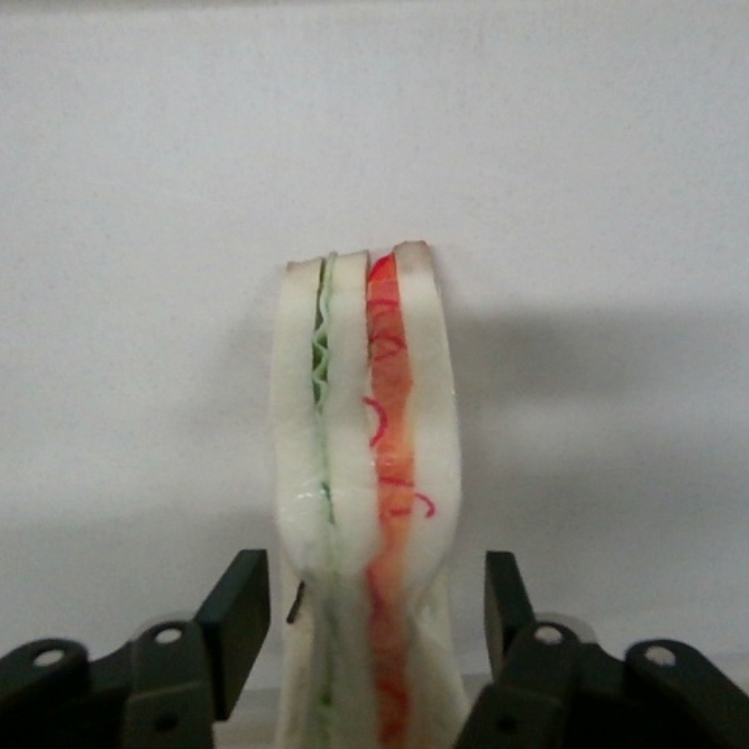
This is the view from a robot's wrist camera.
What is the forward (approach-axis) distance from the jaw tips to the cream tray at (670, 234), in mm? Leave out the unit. 52
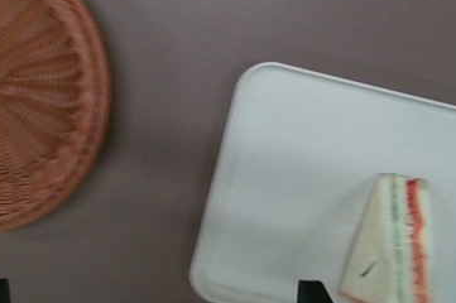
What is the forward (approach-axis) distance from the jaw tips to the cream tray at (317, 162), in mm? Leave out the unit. 342
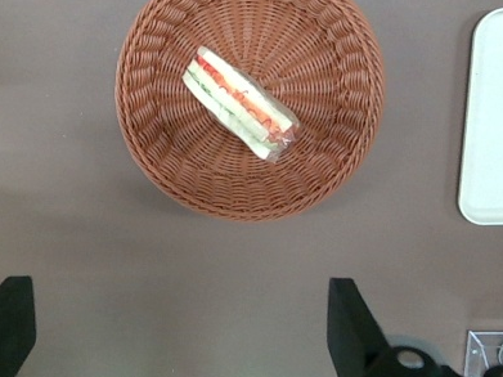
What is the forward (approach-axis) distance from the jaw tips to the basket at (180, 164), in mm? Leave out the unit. 428
